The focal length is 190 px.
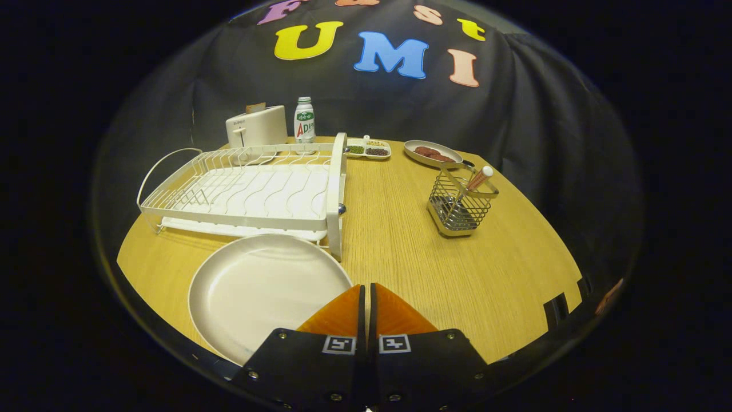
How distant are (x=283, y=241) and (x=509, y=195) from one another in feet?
1.79

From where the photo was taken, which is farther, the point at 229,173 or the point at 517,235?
the point at 229,173

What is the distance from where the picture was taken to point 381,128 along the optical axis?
77.6 centimetres

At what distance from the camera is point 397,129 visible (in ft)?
2.57

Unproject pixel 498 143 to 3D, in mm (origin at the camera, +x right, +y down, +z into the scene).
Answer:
(720, -456, 808)

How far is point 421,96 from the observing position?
26.79 inches

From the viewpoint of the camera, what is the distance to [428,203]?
1.047ft

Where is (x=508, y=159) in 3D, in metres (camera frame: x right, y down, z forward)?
(0.757, -0.343, 0.785)

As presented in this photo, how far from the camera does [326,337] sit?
6.4 cm

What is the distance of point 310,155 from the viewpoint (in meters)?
0.47

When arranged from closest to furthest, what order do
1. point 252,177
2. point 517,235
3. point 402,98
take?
1. point 517,235
2. point 252,177
3. point 402,98

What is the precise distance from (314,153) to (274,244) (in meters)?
0.37

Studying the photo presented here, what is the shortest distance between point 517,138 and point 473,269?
38.46 inches

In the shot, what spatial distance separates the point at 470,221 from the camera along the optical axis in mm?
266

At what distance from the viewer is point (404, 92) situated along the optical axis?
669 millimetres

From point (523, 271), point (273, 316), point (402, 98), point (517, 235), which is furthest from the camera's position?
point (402, 98)

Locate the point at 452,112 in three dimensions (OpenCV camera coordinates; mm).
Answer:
(397, -568, 728)

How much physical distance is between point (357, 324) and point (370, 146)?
552 millimetres

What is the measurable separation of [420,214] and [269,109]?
46.9 centimetres

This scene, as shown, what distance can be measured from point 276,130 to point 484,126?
38.15 inches

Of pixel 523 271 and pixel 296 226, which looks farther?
pixel 523 271

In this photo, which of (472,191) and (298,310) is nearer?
(298,310)

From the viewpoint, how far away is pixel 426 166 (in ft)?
1.70
